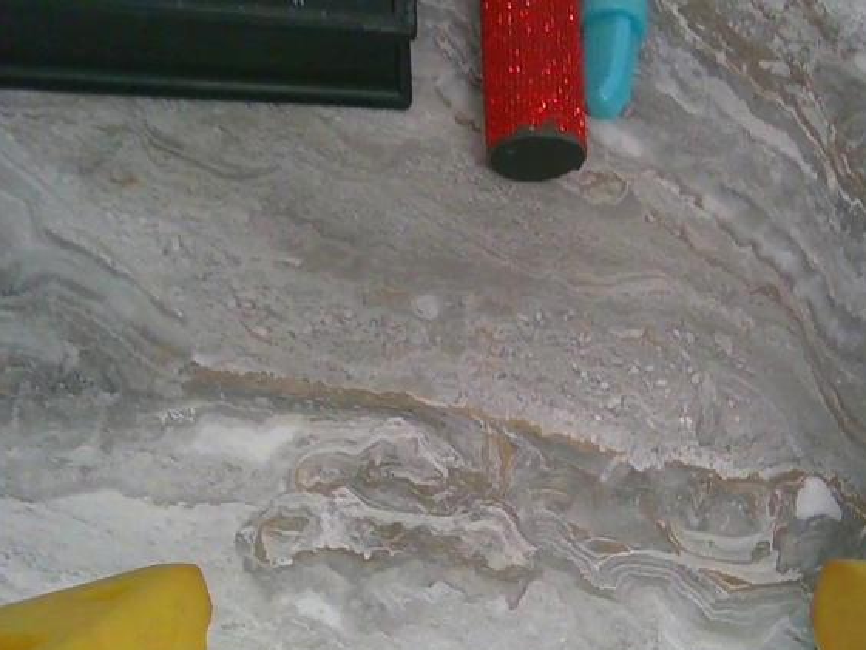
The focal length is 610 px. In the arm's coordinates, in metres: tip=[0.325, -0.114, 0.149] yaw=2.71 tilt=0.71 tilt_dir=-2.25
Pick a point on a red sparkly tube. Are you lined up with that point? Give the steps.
Red sparkly tube: pixel (531, 37)
Going straight down, the gripper lands at: (434, 553)
Error right in the picture: about 0.027 m
Error up in the picture: about 0.187 m
Picture right, in the arm's axes = (cos(yaw), sin(yaw)) = (cos(2.71), sin(2.71)) = (-0.908, 0.418)
Picture up, in the arm's axes = (-sin(yaw), cos(yaw)) = (-0.418, -0.908)
Move = error right * picture right + error up * picture up = 0.027 * (-0.908, 0.418) + 0.187 * (-0.418, -0.908) = (-0.103, -0.159) m
Target = tip + move = (0.325, -0.114) + (-0.103, -0.159) = (0.222, -0.273) m
Distance to move = sqrt((-0.103)^2 + (-0.159)^2) = 0.189 m
Lined up (within 0.02 m)? 0.189 >= 0.02, so no
